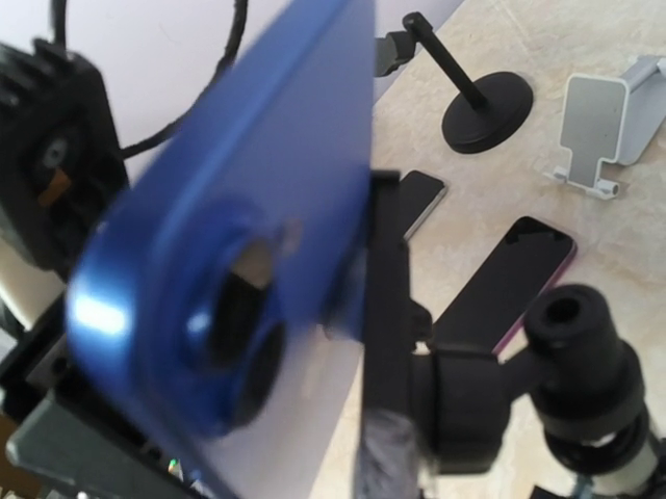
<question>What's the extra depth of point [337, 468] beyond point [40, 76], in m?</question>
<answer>~0.358 m</answer>
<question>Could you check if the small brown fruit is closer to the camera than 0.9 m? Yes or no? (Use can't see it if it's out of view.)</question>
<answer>can't see it</answer>
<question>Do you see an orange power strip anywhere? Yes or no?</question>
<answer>no</answer>
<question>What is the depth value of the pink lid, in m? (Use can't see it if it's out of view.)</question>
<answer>can't see it</answer>
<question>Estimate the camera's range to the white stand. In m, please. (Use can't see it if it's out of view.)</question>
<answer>~0.403 m</answer>
